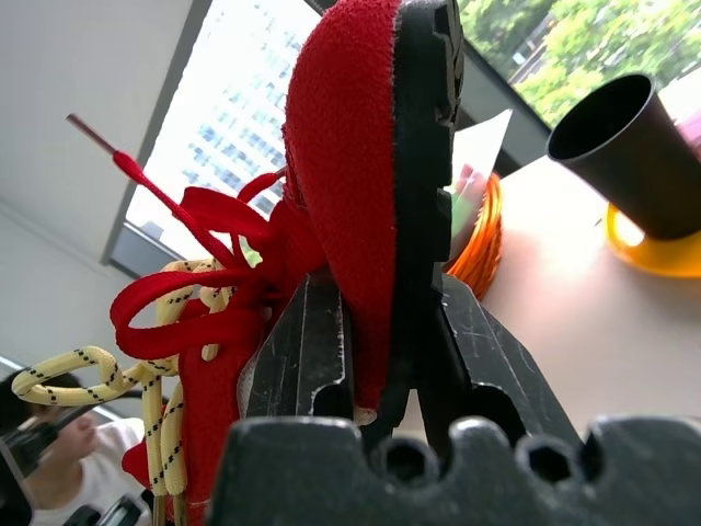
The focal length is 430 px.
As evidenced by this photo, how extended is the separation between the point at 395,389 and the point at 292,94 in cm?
5.6

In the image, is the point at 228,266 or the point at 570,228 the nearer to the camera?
the point at 228,266

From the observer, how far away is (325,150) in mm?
68

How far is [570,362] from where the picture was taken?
35.7 centimetres

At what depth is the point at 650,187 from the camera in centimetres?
30.8

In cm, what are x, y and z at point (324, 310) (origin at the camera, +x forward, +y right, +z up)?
(7.0, -0.3, -0.8)

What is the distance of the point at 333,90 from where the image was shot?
0.066 metres

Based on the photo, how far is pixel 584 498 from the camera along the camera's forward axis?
4.8cm

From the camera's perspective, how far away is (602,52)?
1.032 meters

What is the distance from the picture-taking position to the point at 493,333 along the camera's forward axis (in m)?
0.070

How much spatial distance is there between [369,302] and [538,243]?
1.489 ft

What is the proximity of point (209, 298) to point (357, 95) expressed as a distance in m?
0.082

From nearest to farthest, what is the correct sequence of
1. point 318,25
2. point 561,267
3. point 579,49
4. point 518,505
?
point 518,505 → point 318,25 → point 561,267 → point 579,49

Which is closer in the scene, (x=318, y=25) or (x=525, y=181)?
(x=318, y=25)

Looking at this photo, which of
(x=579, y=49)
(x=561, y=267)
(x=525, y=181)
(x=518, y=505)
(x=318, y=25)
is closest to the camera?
(x=518, y=505)

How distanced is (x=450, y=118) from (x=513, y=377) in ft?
0.134

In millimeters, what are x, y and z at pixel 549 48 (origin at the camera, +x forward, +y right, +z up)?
(1144, 541, 568)

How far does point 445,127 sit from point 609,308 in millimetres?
360

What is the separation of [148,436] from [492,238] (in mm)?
399

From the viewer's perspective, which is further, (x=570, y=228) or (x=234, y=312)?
(x=570, y=228)

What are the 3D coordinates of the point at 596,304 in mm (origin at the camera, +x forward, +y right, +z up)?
(370, 215, -36)

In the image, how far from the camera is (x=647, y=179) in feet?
0.991

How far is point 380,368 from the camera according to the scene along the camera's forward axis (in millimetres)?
79
